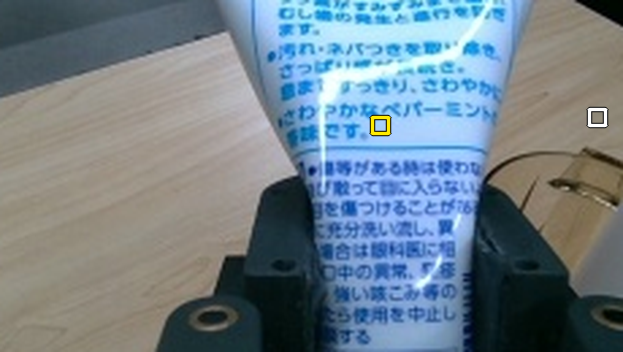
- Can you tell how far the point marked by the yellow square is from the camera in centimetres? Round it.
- About 9 centimetres
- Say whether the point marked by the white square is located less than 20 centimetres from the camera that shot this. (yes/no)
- No
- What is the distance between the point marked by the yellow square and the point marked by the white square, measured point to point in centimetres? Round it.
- About 37 centimetres
